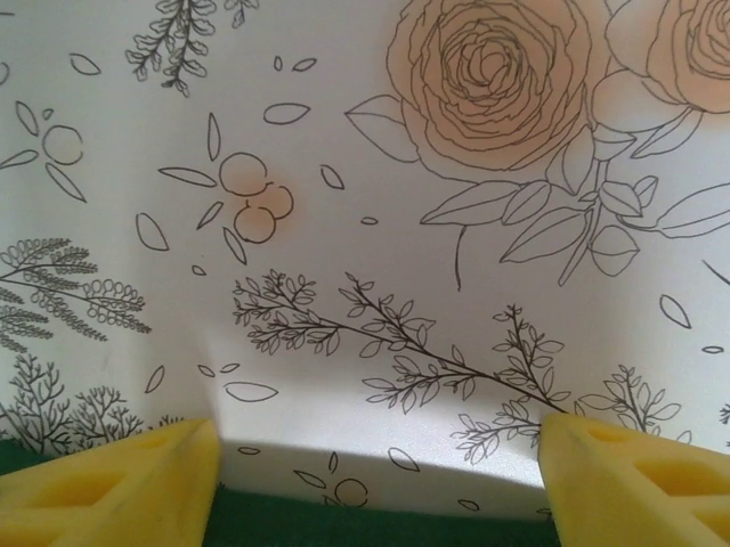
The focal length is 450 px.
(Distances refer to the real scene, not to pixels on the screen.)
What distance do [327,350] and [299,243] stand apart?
23 mm

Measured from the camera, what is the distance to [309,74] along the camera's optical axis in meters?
0.083

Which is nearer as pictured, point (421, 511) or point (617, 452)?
point (617, 452)

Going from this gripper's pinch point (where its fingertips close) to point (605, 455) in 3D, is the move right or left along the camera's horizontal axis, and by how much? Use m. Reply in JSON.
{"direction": "right", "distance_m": 0.036}

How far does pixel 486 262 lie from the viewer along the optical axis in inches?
3.43

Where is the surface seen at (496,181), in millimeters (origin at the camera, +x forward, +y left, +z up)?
(84, -24, 18)

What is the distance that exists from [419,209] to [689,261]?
2.09 inches

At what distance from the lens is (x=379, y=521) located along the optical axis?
97 millimetres

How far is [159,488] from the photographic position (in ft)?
0.231

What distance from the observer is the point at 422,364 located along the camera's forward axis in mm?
92

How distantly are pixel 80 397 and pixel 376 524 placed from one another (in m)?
0.071

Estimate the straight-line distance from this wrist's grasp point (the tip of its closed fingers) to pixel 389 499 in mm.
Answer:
16

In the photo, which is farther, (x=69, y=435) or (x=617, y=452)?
(x=69, y=435)

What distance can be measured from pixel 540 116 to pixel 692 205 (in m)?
0.034

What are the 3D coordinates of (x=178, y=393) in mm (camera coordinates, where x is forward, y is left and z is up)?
(96, 41, -26)

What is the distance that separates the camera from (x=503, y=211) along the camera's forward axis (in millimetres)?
85

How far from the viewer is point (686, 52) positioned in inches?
3.09

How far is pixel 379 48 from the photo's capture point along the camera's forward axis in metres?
0.081

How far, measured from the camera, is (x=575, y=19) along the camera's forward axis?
0.258 feet

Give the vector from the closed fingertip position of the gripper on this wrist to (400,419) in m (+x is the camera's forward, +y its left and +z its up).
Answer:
(0.000, -0.005, 0.003)

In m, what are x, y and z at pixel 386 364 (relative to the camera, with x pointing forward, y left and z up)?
(0.092, -0.004, -0.019)

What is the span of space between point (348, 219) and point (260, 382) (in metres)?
0.039

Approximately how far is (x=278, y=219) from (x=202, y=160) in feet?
0.062

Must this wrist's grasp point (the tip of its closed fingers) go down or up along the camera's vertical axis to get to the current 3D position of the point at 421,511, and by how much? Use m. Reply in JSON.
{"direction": "down", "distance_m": 0.018}
